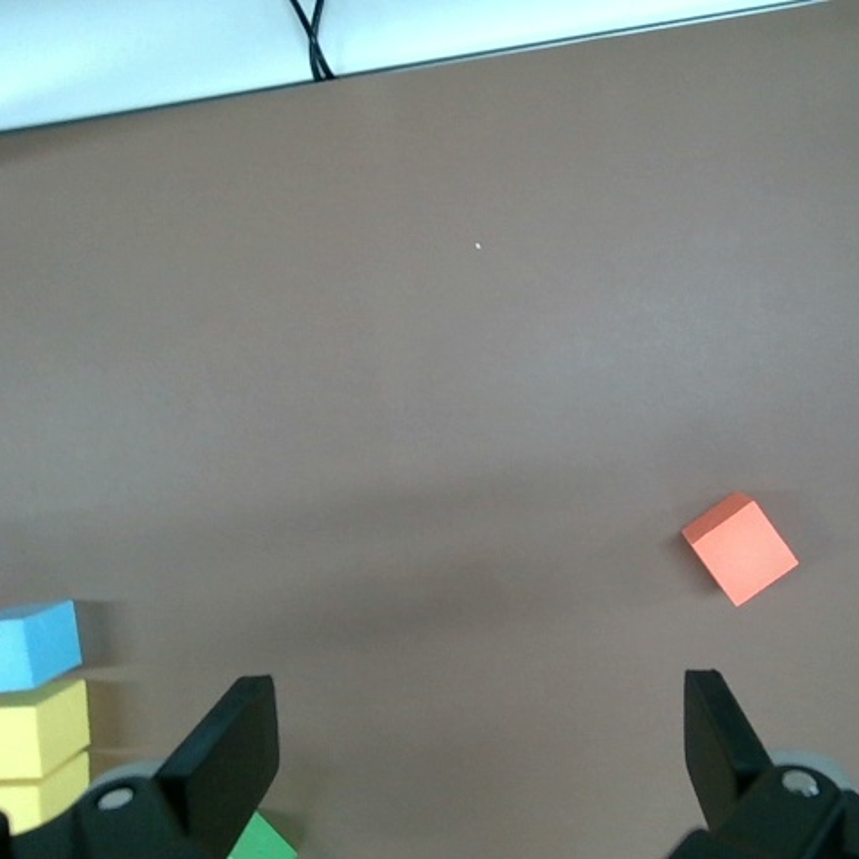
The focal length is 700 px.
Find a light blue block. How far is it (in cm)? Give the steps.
Location: (15, 648)
Edge pixels: (13, 606), (24, 690)
Size in pixels = sqrt((24 - 13)^2 + (690 - 606)^2) = 85 px
True size: about 7.2 cm
Depth = focal length * true size / size in pixels = 700 * 7.2 / 85 = 59.3 cm
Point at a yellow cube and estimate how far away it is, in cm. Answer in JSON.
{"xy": [31, 804], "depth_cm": 57.3}
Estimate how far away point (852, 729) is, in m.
0.601
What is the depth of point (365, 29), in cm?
59.0
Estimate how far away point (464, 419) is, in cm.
60.7
